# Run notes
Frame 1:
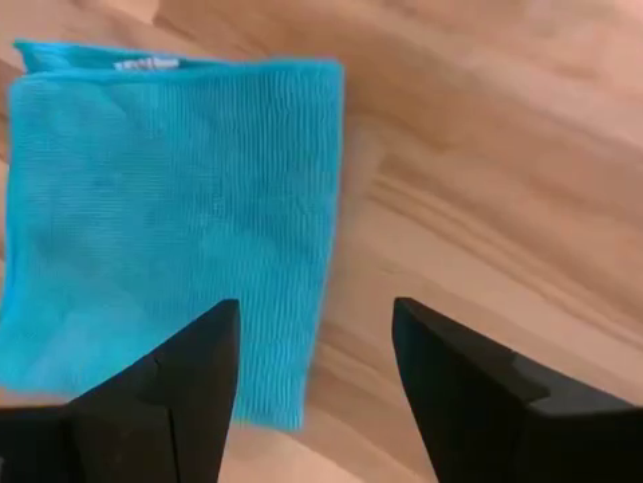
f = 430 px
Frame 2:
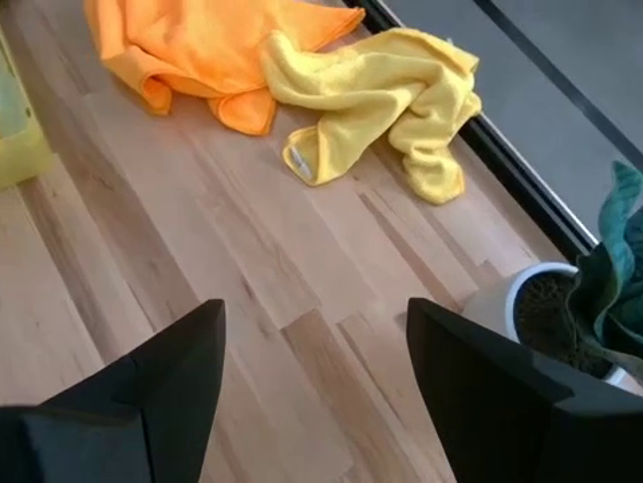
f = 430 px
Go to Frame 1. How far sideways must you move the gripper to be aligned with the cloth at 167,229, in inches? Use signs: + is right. -2.4
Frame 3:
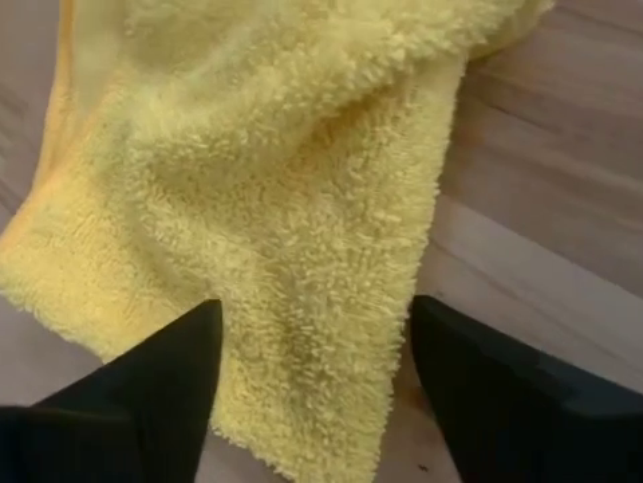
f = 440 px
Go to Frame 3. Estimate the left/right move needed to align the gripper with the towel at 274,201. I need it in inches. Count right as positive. -0.5
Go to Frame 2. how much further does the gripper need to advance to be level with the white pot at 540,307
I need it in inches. 7.5
